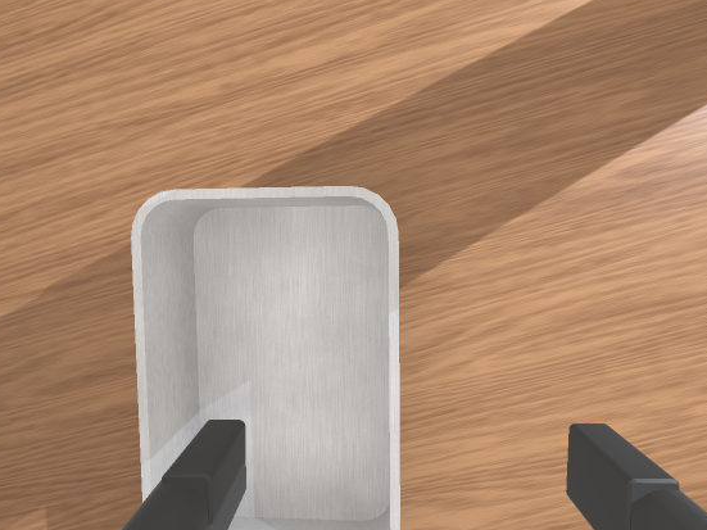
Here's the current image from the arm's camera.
The camera sees the bin at x=280, y=367 at a depth of 8.9 inches.
The camera is separated from pixel x=442, y=476 by 8.9 inches.
Weighing pixel x=109, y=489 against pixel x=690, y=75 for camera distance, the nearer is pixel x=690, y=75.
The range from the camera to pixel x=502, y=59 is 8.4 inches.
distance from the bin at x=280, y=367 to pixel x=690, y=75 is roughly 8.7 inches
